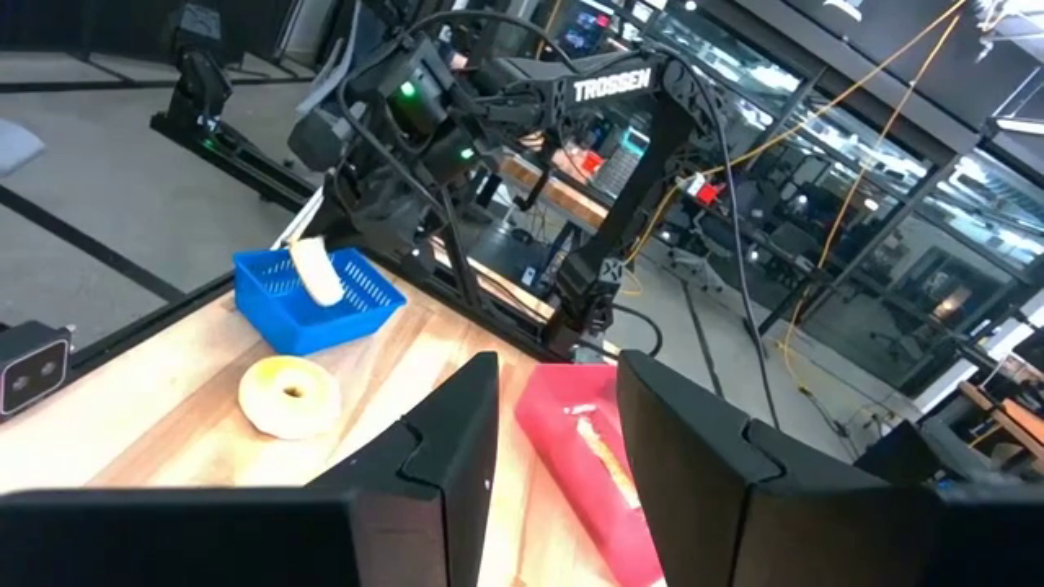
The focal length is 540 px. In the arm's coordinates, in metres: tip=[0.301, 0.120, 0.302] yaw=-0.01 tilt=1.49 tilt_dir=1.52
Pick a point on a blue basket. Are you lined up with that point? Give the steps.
Blue basket: at (296, 326)
Spot straight below the gripper: below the image
Gap right in the image ≈ -0.111 m
Gap up in the image ≈ 0.330 m
Image right, in the arm's axes = (cos(yaw), sin(yaw)) = (cos(-0.01), sin(-0.01)) = (1.000, -0.010)
Image up, in the arm's axes = (-sin(yaw), cos(yaw)) = (0.010, 1.000)
Move = gap right × image right + gap up × image up = -0.111 × (1.000, -0.010) + 0.330 × (0.010, 1.000) = (-0.108, 0.331) m
Goal = tip + move = (0.301, 0.120) + (-0.108, 0.331) = (0.193, 0.451) m
Length of the move = √((-0.108)² + 0.331²) = 0.348 m
Lined up (within 0.02 m)? 0.348 ≥ 0.02, so no
